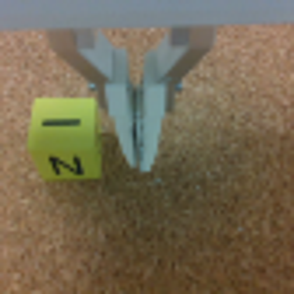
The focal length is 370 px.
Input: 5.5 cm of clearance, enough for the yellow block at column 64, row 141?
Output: yes
